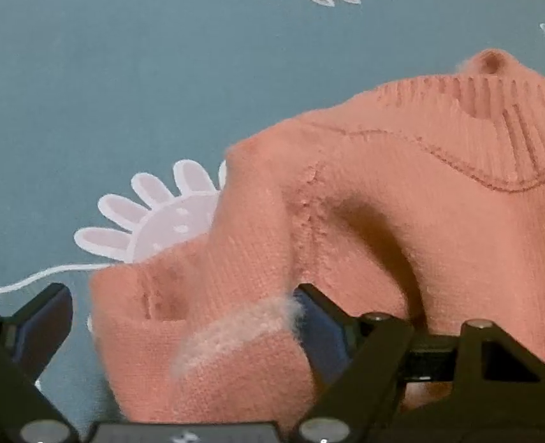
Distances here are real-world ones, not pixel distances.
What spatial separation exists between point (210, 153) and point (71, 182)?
8.4 centimetres

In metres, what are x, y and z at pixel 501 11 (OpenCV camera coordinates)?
(0.266, -0.221, 0.448)

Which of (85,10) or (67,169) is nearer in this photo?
(67,169)

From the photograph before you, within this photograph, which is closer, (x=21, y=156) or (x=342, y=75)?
(x=21, y=156)

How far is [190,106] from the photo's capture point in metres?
0.30

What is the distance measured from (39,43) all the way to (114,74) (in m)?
0.07

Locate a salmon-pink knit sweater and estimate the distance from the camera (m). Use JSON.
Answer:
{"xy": [414, 210], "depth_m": 0.137}

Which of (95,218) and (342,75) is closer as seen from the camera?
(95,218)

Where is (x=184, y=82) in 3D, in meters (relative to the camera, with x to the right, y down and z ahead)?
(-0.058, -0.094, 0.309)

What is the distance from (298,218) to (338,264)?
0.75 inches

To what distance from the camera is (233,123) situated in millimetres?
296

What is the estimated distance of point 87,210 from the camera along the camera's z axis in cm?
24.5

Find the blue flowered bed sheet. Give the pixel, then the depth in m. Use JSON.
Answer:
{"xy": [31, 70], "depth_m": 0.295}

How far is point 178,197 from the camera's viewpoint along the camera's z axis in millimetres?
260

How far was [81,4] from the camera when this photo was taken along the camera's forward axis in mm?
343

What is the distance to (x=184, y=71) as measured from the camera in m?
0.32

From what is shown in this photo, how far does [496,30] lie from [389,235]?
0.39 m

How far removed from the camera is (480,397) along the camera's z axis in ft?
0.23

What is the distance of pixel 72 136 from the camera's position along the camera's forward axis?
270 mm
